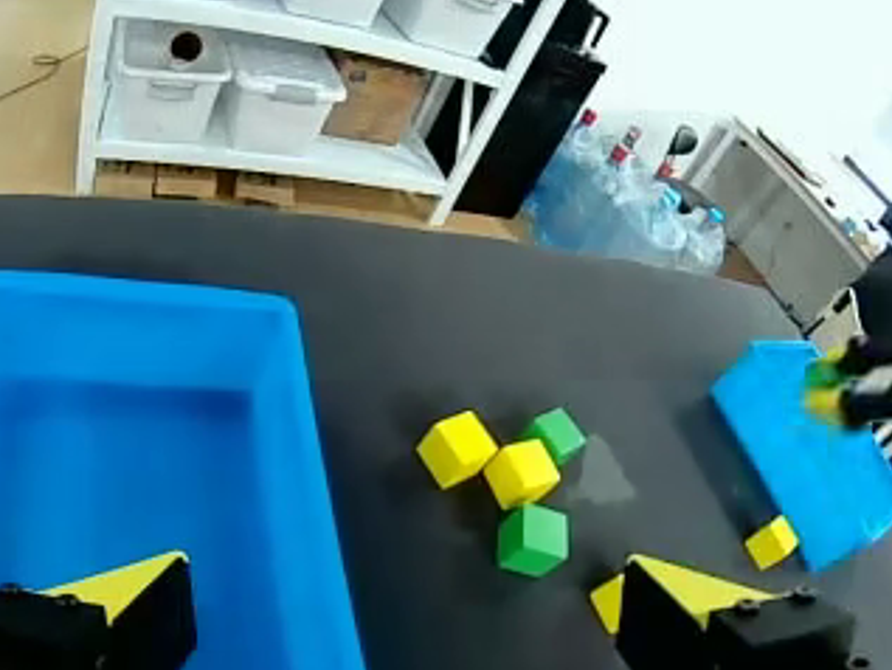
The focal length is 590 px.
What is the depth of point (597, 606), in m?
0.323
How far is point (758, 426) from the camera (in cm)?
48.7
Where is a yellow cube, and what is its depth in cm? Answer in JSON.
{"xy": [454, 449], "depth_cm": 33.3}
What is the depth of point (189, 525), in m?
0.267
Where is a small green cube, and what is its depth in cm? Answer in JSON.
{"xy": [536, 533], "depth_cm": 31.3}
